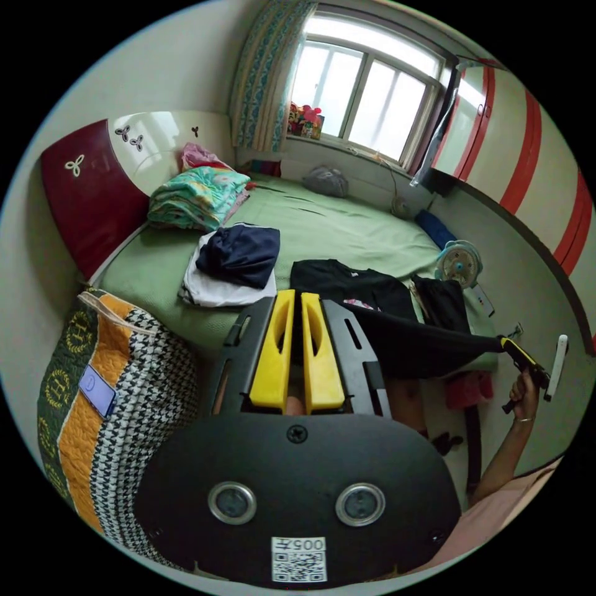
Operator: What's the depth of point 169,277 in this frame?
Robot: The camera sees point 169,277 at a depth of 21.2 inches.
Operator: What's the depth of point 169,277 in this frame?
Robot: The camera sees point 169,277 at a depth of 21.2 inches.
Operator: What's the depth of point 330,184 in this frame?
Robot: The camera sees point 330,184 at a depth of 57.6 inches.
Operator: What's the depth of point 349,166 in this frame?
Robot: The camera sees point 349,166 at a depth of 58.2 inches.
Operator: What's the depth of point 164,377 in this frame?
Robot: The camera sees point 164,377 at a depth of 17.4 inches.
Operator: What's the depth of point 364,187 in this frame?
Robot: The camera sees point 364,187 at a depth of 63.7 inches.
